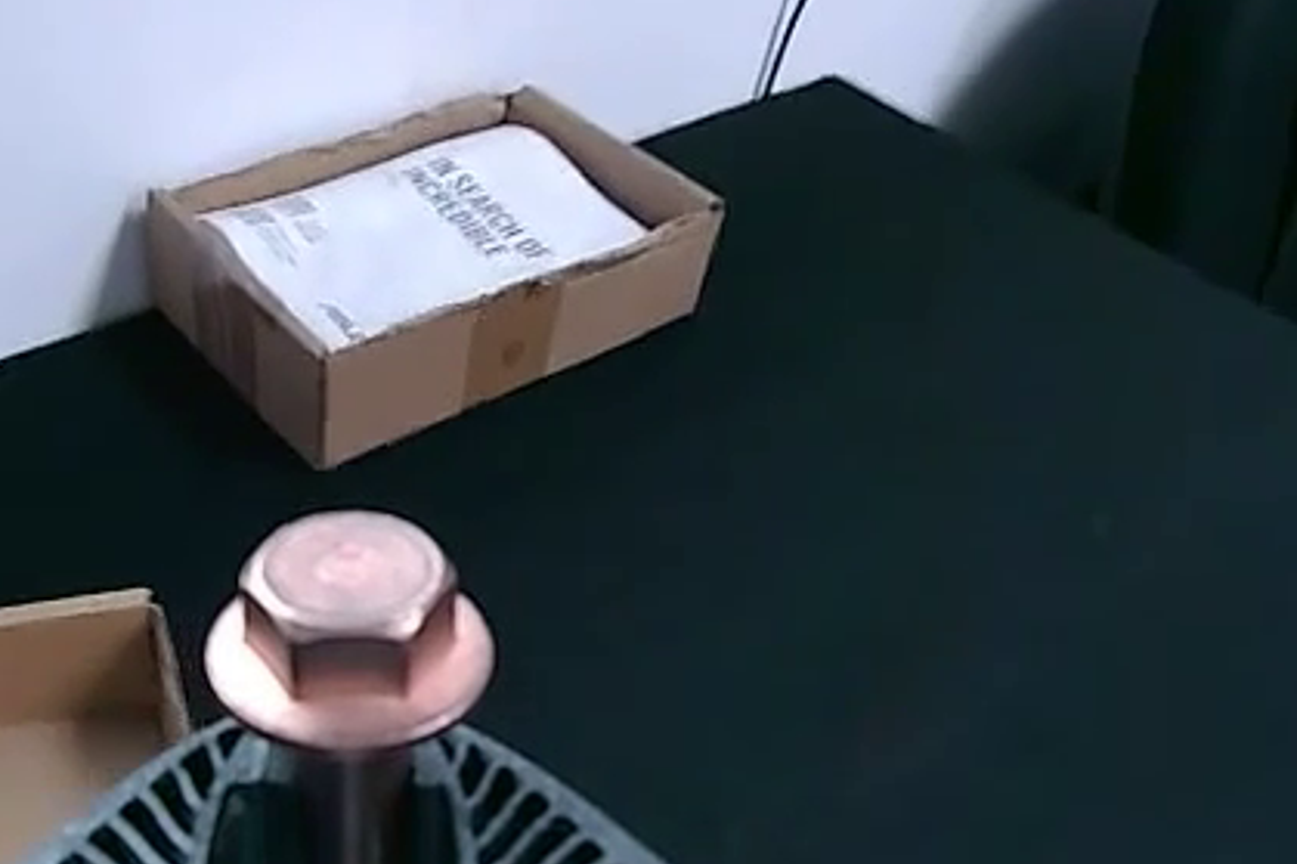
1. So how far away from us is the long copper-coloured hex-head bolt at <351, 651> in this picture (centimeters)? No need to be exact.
11 cm
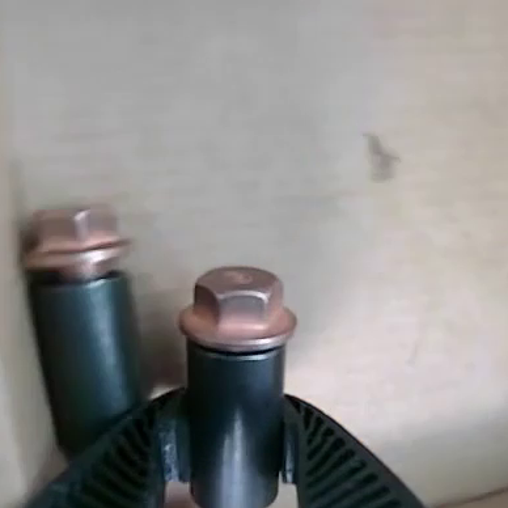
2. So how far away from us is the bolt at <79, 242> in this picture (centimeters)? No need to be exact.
13 cm
